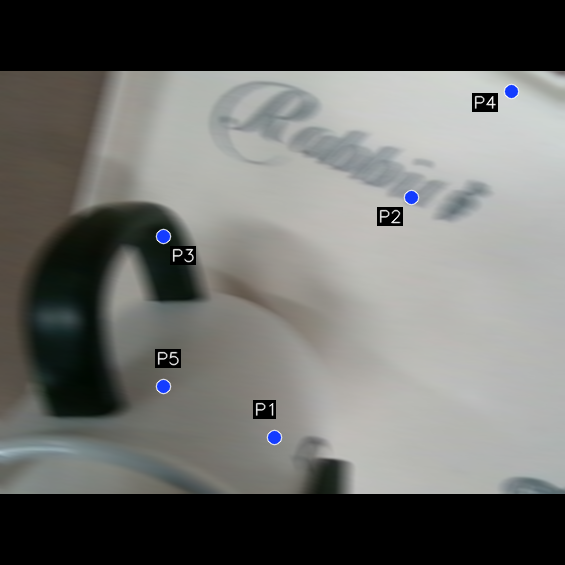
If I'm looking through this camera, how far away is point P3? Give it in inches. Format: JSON {"value_in": 6.0}
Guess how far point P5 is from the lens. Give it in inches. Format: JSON {"value_in": 4.9}
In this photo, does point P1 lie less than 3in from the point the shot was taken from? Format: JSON {"value": false}
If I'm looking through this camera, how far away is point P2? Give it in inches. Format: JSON {"value_in": 6.9}
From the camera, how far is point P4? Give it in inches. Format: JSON {"value_in": 6.3}
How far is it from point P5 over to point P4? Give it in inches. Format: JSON {"value_in": 5.0}
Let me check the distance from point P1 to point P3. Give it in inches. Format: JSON {"value_in": 2.4}
